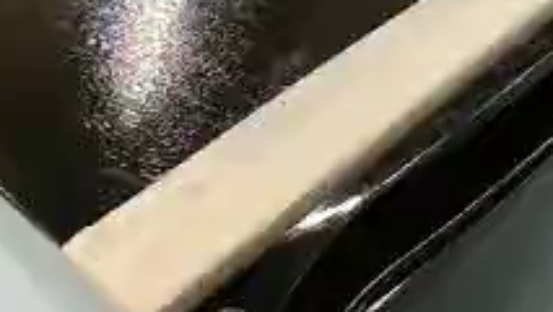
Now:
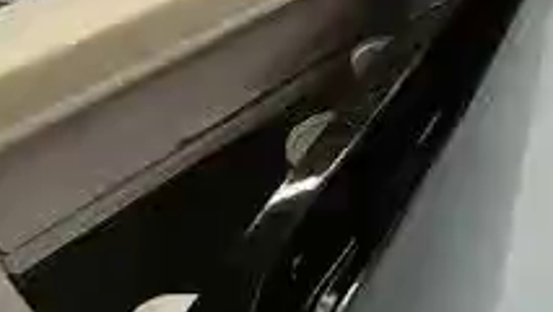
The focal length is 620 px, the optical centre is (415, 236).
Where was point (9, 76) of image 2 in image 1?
[335, 173]
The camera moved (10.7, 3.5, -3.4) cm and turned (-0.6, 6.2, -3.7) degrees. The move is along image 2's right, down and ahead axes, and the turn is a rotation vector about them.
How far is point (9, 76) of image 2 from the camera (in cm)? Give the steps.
In image 1: (335, 173)
Lens distortion: small
Corrected for the turn = (335, 173) rotated by (0.6, -6.2, 3.7) degrees = (270, 158)
Parallax in x = 270 - 9 = 261 px
Pixels from centre = 270 - 415 = -145 px
Depth = (focal length × move right - pixels from centre × move ahead) / parallax = (620 × 10.7 - (-145) × (-3.4)) / 261 = (6634 - 493) / 261 = 6141 / 261 = 23.5 cm
